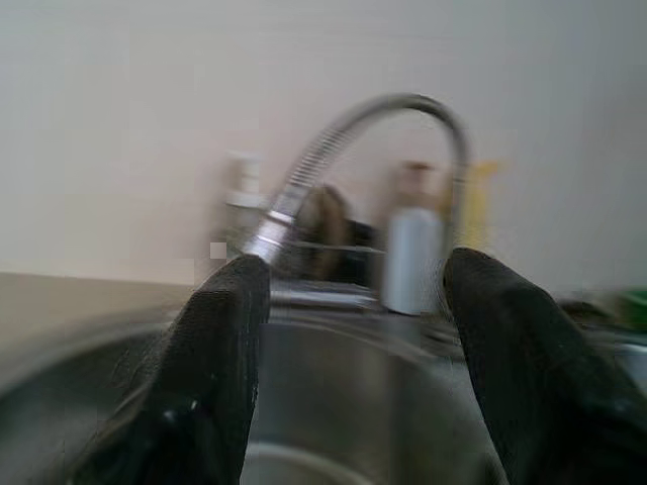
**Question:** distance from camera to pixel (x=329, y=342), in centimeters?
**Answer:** It's 46.8 cm away.

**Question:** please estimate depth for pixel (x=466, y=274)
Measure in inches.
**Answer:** About 3.7 in from the camera.

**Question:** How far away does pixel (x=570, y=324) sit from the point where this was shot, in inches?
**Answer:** About 2.6 in from the camera.

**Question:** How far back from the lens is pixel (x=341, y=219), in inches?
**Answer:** Around 20.1 in.

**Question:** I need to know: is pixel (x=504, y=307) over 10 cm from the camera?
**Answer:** no

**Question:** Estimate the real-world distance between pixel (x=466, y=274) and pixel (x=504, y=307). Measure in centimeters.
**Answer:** Looks like 2.2 cm.

